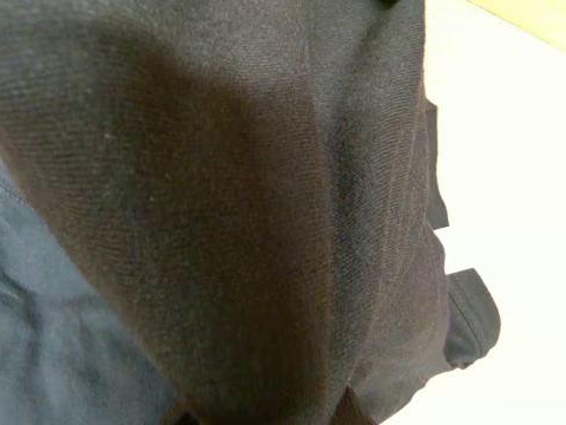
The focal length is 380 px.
Of the pair the surface at (446, 392) and the surface at (439, 133), the one farther out is the surface at (439, 133).
